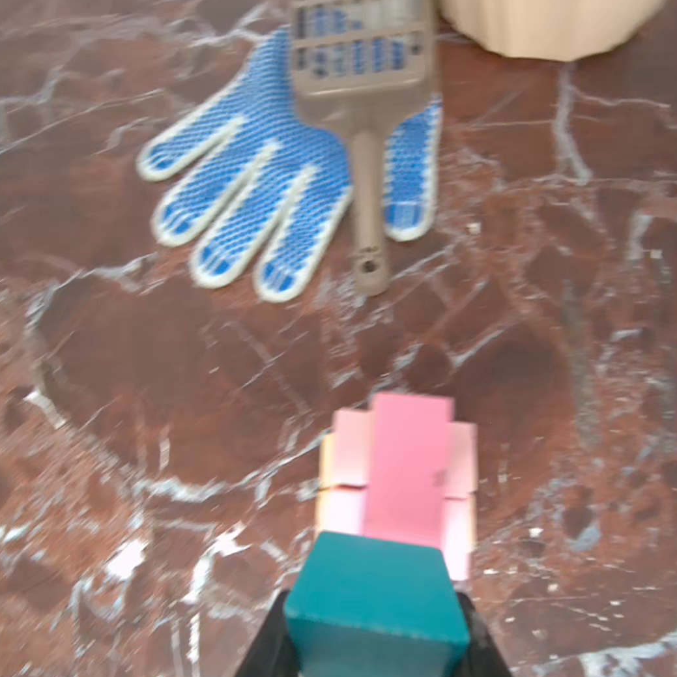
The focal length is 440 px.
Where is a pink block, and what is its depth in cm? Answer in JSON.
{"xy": [410, 450], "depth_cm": 16.1}
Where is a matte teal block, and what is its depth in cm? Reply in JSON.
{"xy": [376, 621], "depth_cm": 7.7}
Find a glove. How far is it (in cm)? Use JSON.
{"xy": [267, 179], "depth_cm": 26.1}
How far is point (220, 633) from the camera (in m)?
0.218
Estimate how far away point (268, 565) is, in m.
0.224
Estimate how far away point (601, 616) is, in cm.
21.4
